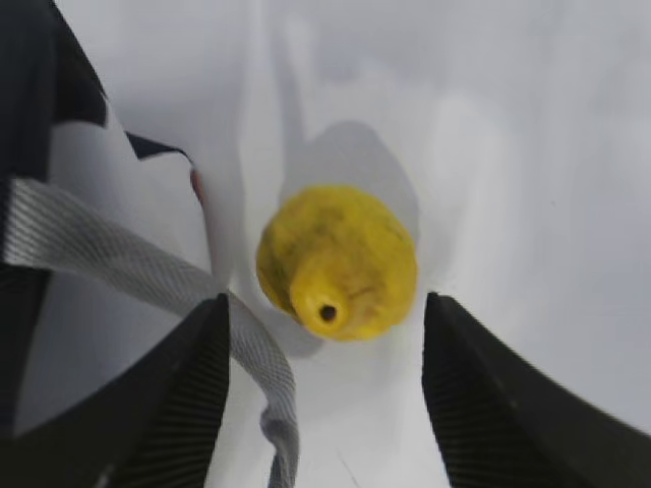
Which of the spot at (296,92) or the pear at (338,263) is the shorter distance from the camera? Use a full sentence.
Between the spot at (296,92) and the pear at (338,263), the lens is nearest to the pear at (338,263).
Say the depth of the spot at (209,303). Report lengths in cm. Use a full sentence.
The distance from the camera to the spot at (209,303) is 11.2 cm.
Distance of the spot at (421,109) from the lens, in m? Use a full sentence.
From where the picture was taken, the spot at (421,109) is about 0.260 m away.
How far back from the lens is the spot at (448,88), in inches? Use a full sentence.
The distance from the camera to the spot at (448,88) is 10.2 in.
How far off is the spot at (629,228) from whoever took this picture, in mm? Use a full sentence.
The spot at (629,228) has a depth from the camera of 234 mm.
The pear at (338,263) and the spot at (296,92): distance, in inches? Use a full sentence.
In the real scene, the pear at (338,263) and the spot at (296,92) are separated by 5.0 in, point to point.
